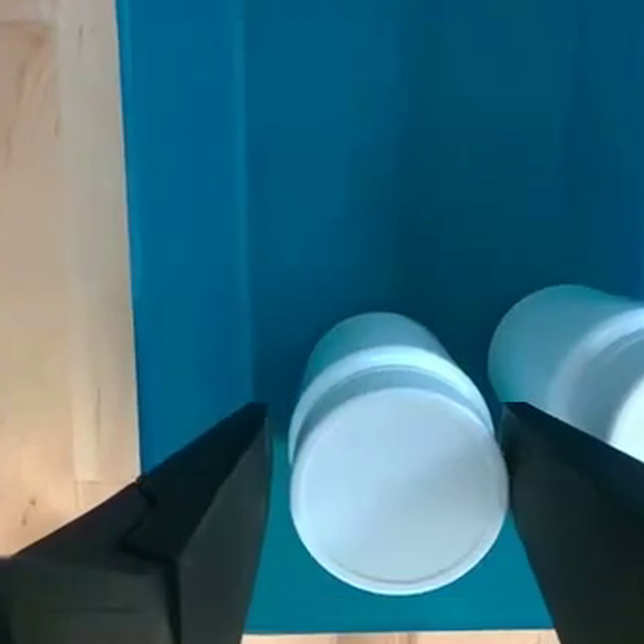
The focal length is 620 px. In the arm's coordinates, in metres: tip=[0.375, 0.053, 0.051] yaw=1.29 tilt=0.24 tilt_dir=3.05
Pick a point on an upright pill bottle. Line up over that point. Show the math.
Upright pill bottle: pixel (393, 448)
Where the gripper would land: (401, 437)
Gap right in the image ≈ -0.003 m
Gap up in the image ≈ 0.002 m
Image right, in the arm's axes = (cos(yaw), sin(yaw)) = (cos(1.29), sin(1.29)) = (0.277, 0.961)
Image up, in the arm's axes = (-sin(yaw), cos(yaw)) = (-0.961, 0.277)
Move = gap right * image right + gap up * image up = -0.003 * (0.277, 0.961) + 0.002 * (-0.961, 0.277) = (-0.003, -0.002) m
Target = tip + move = (0.375, 0.053) + (-0.003, -0.002) = (0.372, 0.051) m
Distance to move = sqrt((-0.003)^2 + (-0.002)^2) = 0.004 m
Lined up before the move (within 0.02 m)? 0.004 < 0.02, so yes
